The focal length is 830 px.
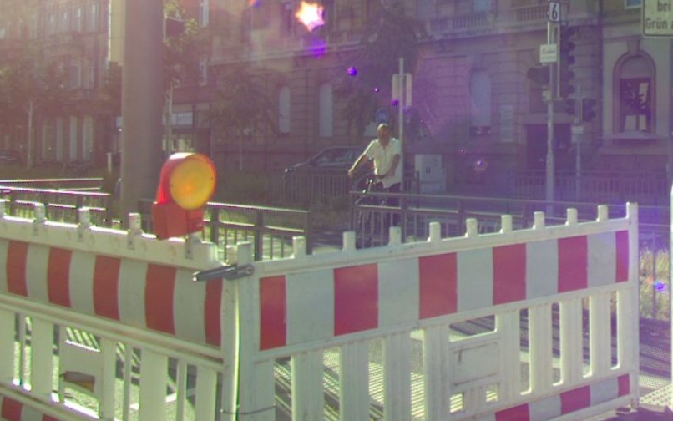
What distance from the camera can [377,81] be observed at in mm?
33843

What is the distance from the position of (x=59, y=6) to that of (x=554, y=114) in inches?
1757

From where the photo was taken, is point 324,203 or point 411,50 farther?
point 411,50

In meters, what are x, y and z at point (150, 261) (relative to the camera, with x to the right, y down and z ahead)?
(-2.26, 0.59, 10.76)

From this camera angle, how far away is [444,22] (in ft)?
116

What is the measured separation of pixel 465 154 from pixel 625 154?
304 inches

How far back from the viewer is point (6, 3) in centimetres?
7136

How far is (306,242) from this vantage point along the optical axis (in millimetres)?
13131

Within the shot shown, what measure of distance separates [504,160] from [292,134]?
45.4 feet

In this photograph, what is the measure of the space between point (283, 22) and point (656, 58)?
22569 millimetres

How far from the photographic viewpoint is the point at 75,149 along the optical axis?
2450 inches

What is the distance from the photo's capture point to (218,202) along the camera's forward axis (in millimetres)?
6438

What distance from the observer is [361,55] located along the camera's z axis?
3237 cm

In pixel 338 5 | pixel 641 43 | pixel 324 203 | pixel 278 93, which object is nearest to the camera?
pixel 324 203

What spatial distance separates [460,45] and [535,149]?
5.67 metres

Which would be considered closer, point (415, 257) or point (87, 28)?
point (415, 257)

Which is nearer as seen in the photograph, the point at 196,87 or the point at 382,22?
the point at 382,22

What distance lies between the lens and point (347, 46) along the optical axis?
39.9m

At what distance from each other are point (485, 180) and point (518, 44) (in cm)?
576

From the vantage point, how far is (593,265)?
9.86 meters

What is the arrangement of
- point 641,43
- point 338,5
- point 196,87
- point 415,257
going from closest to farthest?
point 415,257 → point 641,43 → point 338,5 → point 196,87

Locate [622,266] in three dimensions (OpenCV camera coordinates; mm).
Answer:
(3371, 646, 9591)

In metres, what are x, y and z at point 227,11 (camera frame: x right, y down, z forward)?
(-6.22, -11.21, 48.40)
